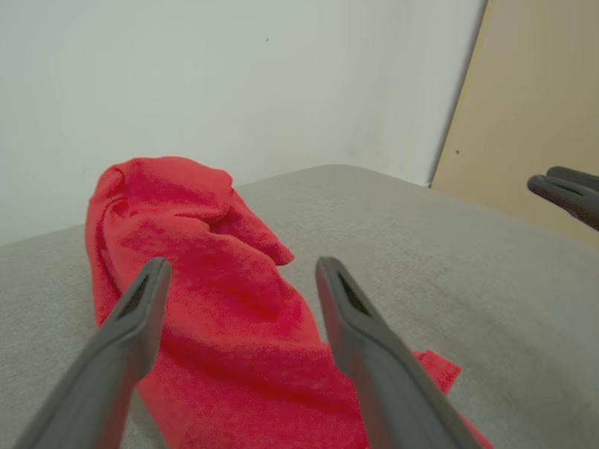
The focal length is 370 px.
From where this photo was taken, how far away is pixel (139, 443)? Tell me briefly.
Looking through the camera, pixel (139, 443) is about 17.3 centimeters away.
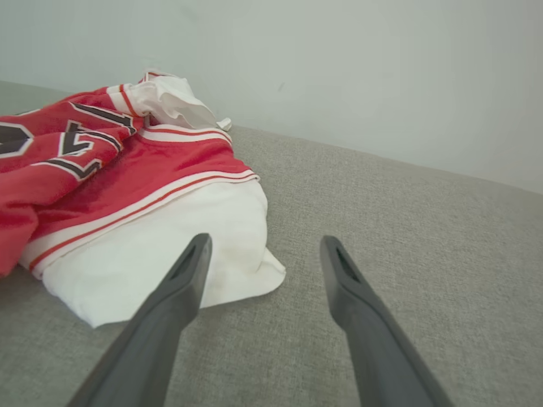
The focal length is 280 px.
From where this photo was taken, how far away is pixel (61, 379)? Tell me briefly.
Looking through the camera, pixel (61, 379) is about 11.4 centimeters away.
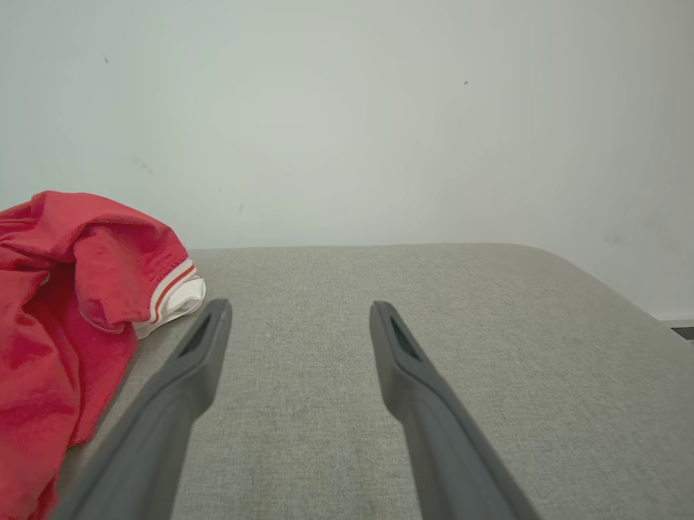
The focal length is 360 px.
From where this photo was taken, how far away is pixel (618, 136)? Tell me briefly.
Looking through the camera, pixel (618, 136) is about 65.4 centimeters away.
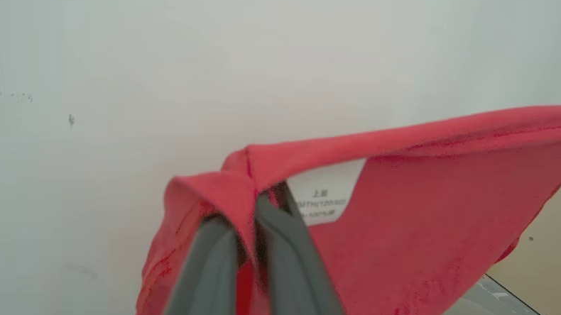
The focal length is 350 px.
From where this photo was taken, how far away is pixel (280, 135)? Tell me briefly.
Looking through the camera, pixel (280, 135) is about 30.5 centimeters away.
